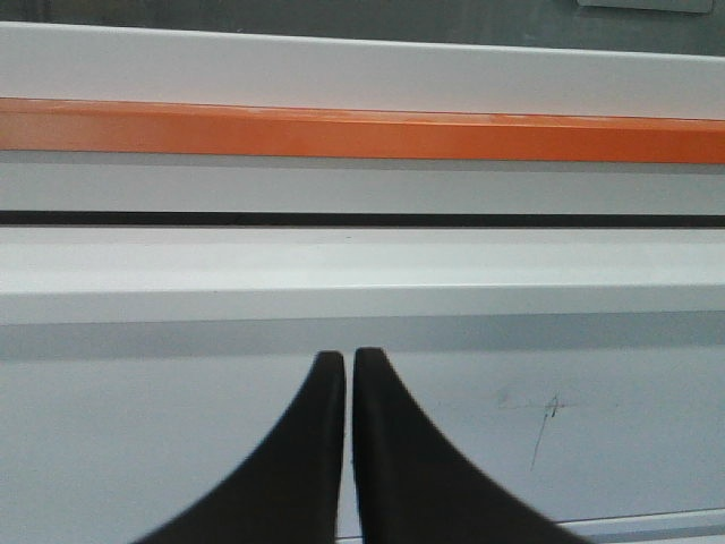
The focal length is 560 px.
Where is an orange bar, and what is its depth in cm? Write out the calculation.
Location: (51, 125)
Edges: (361, 157), (362, 112)
Size in pixels = √((362 - 361)² + (157 - 112)²) = 45 px
Real size ≈ 2.5 cm
Depth = focal length · real size / size in pixels = 560 · 2.5 / 45 = 31.1 cm
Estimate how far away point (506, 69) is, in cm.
31.2
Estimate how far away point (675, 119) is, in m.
0.336
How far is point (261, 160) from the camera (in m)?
0.320
